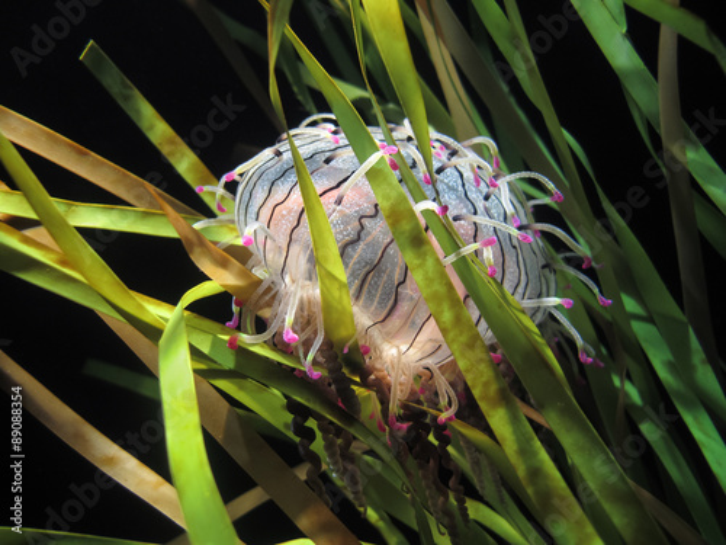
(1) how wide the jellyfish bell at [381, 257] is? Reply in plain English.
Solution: Edge to edge, the jellyfish bell at [381, 257] spans 10.5 centimeters.
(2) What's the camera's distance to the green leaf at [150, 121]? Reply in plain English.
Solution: In camera coordinates, the green leaf at [150, 121] has a depth of 23.4 centimeters.
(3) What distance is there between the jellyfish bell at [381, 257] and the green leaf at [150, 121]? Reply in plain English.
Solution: A straight line from the jellyfish bell at [381, 257] to the green leaf at [150, 121] would be 8.6 centimeters long.
